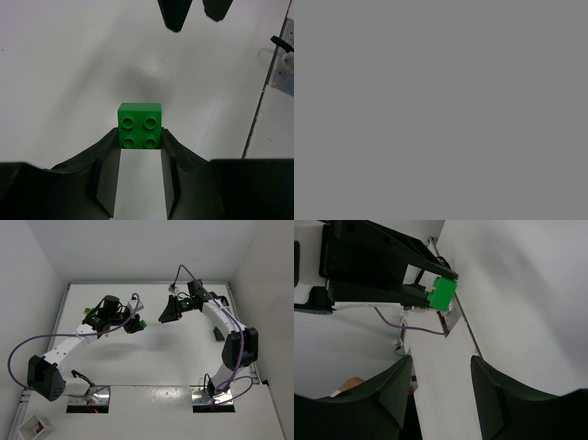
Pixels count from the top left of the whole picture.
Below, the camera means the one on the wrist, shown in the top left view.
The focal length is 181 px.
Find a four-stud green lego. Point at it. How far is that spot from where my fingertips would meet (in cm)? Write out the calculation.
Where the fingertips would meet: at (140, 132), depth: about 14.9 cm
Four-stud green lego: at (140, 125), depth: about 12.9 cm
Ahead = object depth - fingertip depth = 12.9 - 14.9 = -2.0 cm
Right of the fingertips: about 0.1 cm
Down from the fingertips: about -0.7 cm
Distance = sqrt(ahead^2 + right^2 + down^2) = sqrt((-2.0)^2 + 0.1^2 + (-0.7)^2) = 2.1 cm
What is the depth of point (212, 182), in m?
0.04
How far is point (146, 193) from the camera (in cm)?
33.8
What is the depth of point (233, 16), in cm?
44.9
